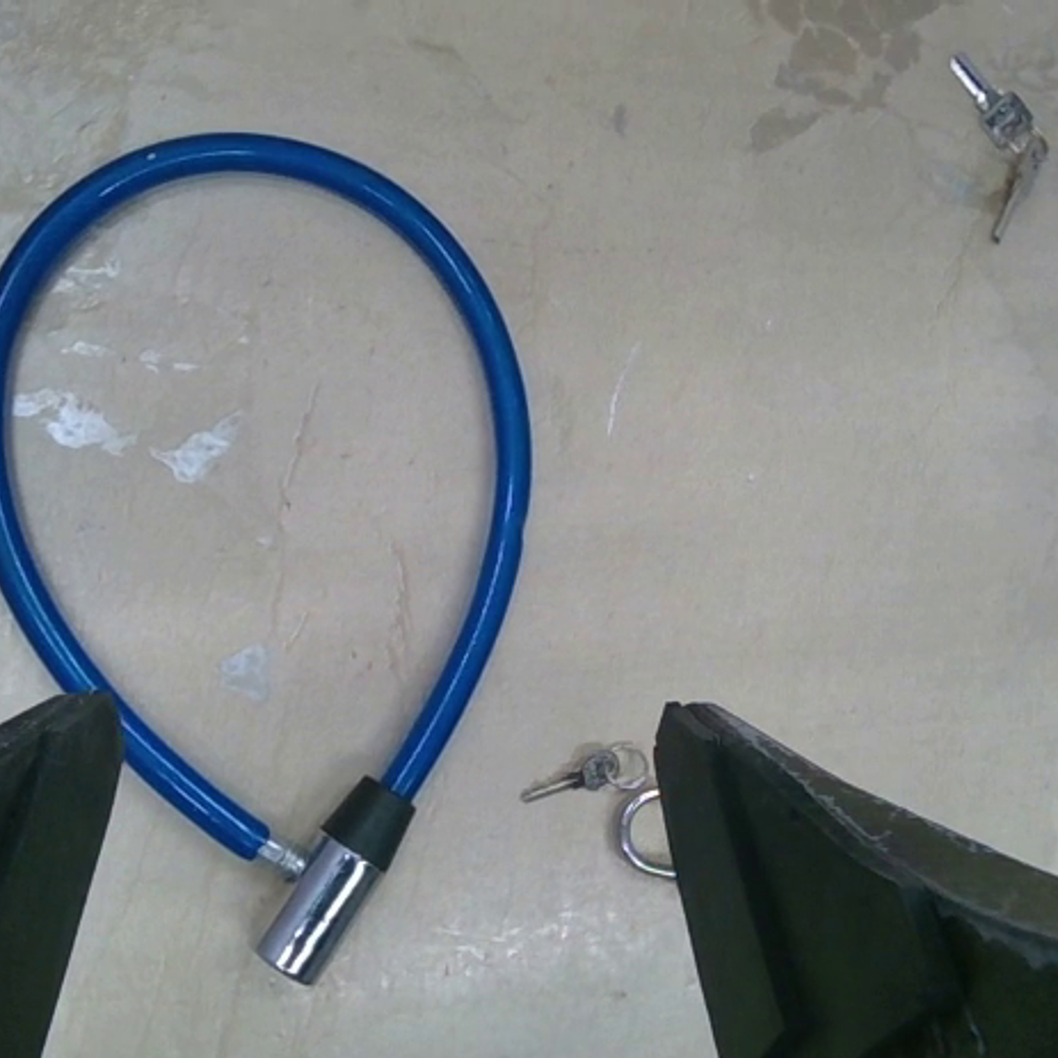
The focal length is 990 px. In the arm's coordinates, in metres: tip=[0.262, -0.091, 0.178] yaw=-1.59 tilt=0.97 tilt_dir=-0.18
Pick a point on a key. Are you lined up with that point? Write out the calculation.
Key: at (595, 775)
Where the gripper would land if it went straight down: (287, 689)
Error right in the picture: about 0.104 m
Error up in the picture: about -0.029 m
Picture right, in the arm's axes = (cos(yaw), sin(yaw)) = (cos(-1.59), sin(-1.59)) = (-0.019, -1.000)
Picture up, in the arm's axes = (-sin(yaw), cos(yaw)) = (1.000, -0.019)
Move = error right * picture right + error up * picture up = 0.104 * (-0.019, -1.000) + (-0.029) * (1.000, -0.019) = (-0.031, -0.103) m
Goal = tip + move = (0.262, -0.091) + (-0.031, -0.103) = (0.231, -0.194) m
Distance to move = sqrt((-0.031)^2 + (-0.103)^2) = 0.108 m
Lined up (within 0.02 m)? 0.108 >= 0.02, so no
